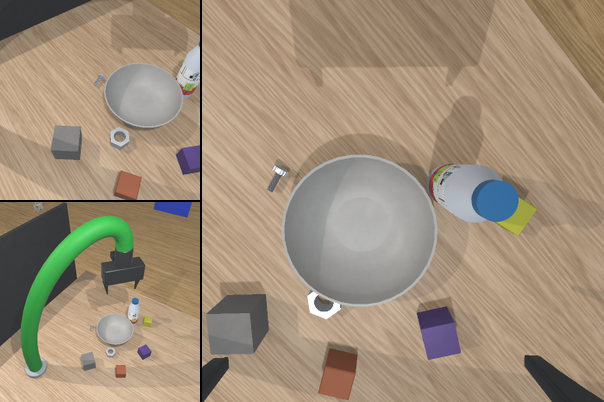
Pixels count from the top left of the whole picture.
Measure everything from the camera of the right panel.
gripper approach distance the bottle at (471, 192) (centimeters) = 13.5
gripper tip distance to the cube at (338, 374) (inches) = 12.1
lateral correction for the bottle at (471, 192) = right
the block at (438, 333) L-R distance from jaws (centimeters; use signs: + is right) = +7.6
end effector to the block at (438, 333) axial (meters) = 0.241
